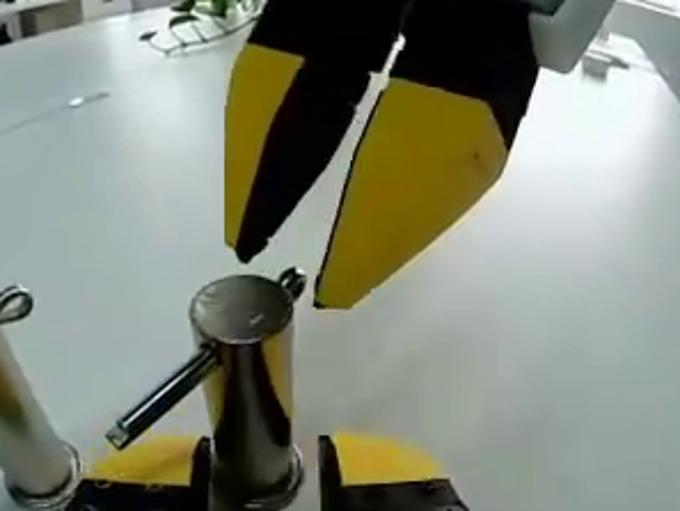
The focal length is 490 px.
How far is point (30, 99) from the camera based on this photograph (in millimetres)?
404

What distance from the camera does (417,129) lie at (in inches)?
3.29

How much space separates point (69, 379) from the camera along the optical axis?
5.63 inches

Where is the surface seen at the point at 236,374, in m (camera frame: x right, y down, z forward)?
(-0.018, 0.022, 0.085)

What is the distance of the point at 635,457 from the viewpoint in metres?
0.132

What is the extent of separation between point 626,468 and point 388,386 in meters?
0.090

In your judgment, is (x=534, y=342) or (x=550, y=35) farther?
(x=534, y=342)

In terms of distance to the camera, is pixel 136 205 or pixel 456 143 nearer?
pixel 456 143

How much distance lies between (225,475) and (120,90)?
0.428 meters

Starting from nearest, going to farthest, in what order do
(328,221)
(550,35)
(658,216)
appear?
(550,35) → (328,221) → (658,216)

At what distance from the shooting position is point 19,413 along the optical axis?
0.086 m

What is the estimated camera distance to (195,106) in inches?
15.04

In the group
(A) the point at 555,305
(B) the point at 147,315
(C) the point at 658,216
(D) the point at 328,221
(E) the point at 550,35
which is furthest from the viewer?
(C) the point at 658,216

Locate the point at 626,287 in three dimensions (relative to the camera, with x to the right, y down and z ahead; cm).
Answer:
(14.3, 1.8, 21.0)

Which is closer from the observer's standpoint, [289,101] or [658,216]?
[289,101]

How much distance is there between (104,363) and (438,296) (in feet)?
0.431

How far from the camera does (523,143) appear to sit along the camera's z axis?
1.173ft

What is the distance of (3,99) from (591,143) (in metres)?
0.591

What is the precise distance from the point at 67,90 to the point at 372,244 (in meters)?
0.479

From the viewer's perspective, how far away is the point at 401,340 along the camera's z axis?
0.576 feet

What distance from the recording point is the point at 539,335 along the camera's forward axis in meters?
0.181

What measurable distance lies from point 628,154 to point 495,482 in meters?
0.352

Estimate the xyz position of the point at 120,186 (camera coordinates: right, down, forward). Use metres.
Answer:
(-0.126, -0.039, 0.257)
